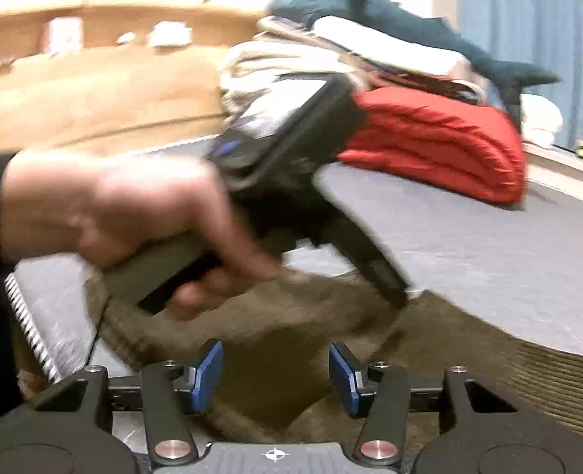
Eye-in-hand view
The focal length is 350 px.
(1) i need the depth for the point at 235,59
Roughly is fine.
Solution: 1.28 m.
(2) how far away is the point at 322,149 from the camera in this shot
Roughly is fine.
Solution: 0.19 m.
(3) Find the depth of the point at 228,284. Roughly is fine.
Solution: 0.22 m.
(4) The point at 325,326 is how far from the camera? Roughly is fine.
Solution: 0.37 m.
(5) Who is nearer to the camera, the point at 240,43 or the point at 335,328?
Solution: The point at 335,328.
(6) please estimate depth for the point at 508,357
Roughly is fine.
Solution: 0.28 m.
